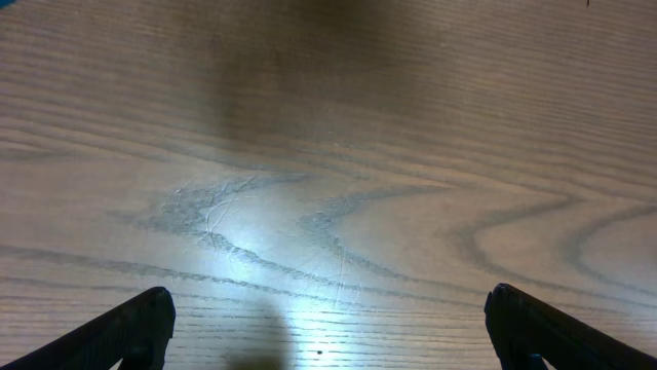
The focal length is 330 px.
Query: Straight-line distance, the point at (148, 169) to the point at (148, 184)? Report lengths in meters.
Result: 0.010 meters
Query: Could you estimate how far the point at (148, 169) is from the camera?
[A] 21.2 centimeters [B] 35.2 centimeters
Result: [A] 21.2 centimeters
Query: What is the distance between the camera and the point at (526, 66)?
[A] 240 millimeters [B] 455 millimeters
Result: [A] 240 millimeters
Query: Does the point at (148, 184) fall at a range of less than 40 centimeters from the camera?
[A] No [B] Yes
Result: [B] Yes
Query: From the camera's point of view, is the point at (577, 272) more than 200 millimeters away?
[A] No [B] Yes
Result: [B] Yes
